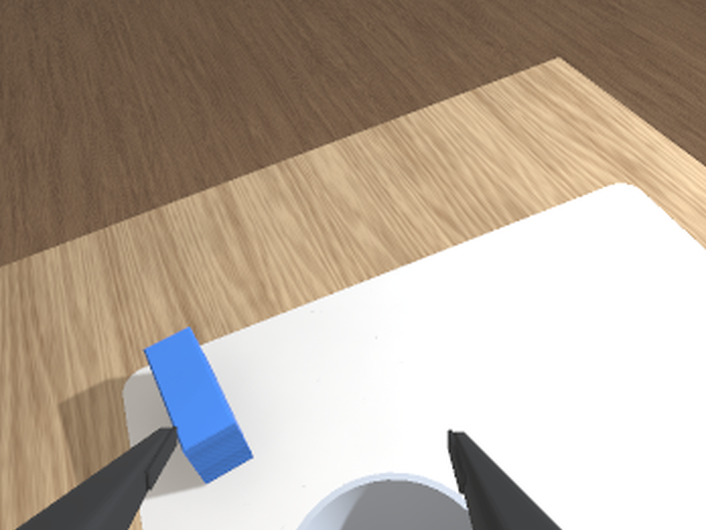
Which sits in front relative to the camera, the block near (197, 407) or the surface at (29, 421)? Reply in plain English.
The block near (197, 407), by the look of it.
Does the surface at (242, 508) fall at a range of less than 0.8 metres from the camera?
yes
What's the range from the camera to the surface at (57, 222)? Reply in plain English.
The depth is 1.997 metres.
